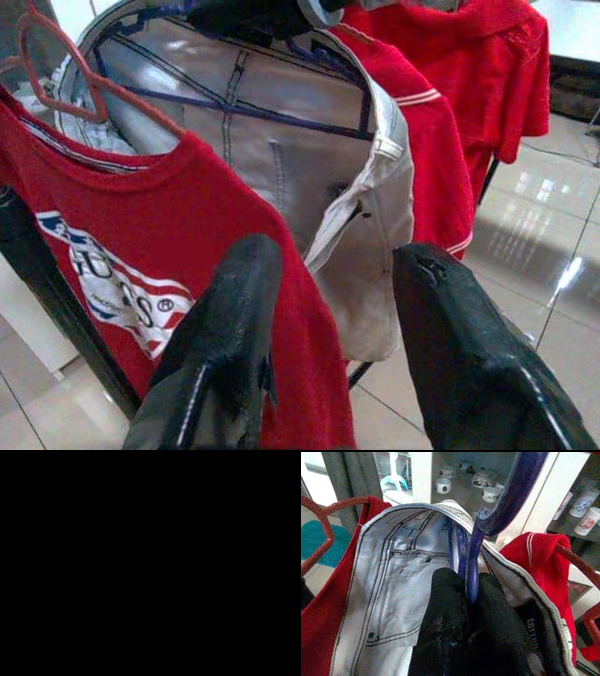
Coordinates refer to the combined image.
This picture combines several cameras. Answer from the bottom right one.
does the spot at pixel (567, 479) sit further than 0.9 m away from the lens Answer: no
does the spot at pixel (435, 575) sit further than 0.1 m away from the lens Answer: no
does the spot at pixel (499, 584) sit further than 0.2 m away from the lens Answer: no
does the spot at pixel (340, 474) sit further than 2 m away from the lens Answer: no
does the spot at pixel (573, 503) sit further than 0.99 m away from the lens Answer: no
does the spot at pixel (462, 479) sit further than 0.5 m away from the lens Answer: yes
